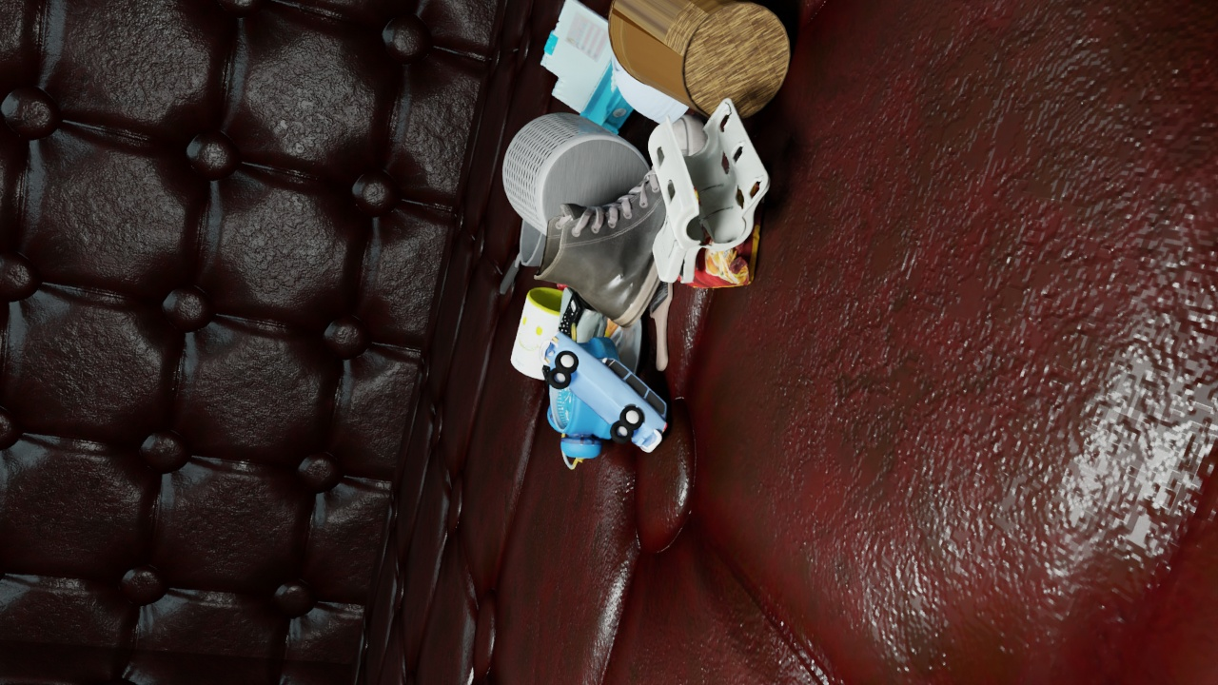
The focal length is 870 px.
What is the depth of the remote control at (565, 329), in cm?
110.8
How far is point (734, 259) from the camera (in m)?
0.773
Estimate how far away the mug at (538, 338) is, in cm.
122.6
